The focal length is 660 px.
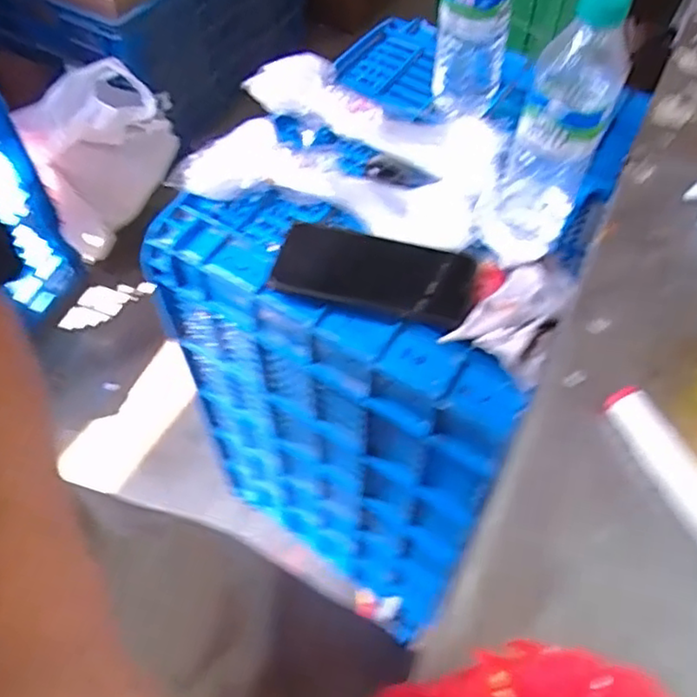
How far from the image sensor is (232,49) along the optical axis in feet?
5.40

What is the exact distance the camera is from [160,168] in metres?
1.36

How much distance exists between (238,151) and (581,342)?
0.36 meters

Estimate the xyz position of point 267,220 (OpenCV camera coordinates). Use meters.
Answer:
(-0.074, -0.120, 0.599)

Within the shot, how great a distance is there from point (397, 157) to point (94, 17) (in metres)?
1.02

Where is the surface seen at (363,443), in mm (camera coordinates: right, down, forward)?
(15, 87, 636)

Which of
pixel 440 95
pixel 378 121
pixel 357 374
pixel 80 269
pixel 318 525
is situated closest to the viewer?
pixel 357 374

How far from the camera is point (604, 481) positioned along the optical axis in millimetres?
345

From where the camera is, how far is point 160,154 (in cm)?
134.1

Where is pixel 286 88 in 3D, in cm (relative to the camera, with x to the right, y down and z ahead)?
(-6.0, -25.4, 61.9)

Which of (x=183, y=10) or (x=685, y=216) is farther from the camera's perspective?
(x=183, y=10)

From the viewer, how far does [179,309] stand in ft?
2.19

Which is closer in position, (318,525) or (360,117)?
(360,117)

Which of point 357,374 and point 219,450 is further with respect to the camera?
point 219,450

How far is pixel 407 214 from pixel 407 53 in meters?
0.29

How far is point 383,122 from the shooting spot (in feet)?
2.02

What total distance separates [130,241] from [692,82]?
1170 mm

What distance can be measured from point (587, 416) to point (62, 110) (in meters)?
1.20

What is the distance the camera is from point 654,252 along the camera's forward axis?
439 millimetres

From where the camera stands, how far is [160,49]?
5.017 ft

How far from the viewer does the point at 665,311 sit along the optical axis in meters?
0.41

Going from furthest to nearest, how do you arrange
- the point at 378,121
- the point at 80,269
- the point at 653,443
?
the point at 80,269, the point at 378,121, the point at 653,443

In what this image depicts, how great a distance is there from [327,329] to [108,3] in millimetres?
1074
